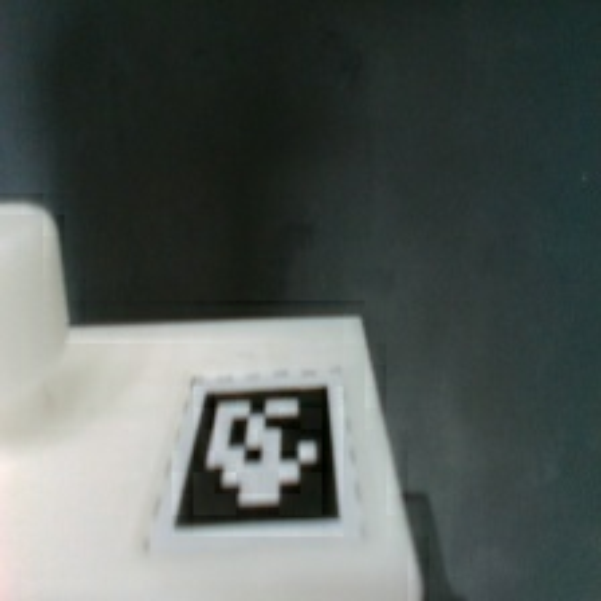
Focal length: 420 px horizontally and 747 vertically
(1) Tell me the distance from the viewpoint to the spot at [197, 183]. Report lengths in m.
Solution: That's 0.127 m.
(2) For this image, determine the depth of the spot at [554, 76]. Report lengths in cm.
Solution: The depth is 12.7 cm.
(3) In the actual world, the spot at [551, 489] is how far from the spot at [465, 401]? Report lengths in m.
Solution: Looks like 0.040 m.
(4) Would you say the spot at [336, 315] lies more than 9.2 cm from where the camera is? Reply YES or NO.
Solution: YES
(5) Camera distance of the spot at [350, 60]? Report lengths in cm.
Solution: About 12.3 cm.
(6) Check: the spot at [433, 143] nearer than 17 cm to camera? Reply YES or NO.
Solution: YES
